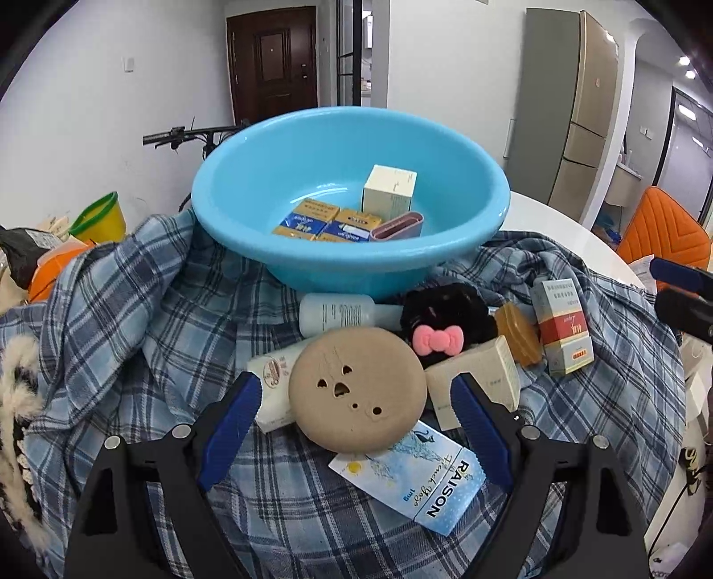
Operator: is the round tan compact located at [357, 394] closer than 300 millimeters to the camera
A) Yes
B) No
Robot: A
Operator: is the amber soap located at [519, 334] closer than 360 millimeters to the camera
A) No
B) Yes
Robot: B
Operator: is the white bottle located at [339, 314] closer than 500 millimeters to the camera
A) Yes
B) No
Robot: A
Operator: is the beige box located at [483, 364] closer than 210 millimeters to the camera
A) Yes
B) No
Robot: A
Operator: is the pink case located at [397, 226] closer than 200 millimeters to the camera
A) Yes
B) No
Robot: B
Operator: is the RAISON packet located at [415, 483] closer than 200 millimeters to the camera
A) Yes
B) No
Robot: A
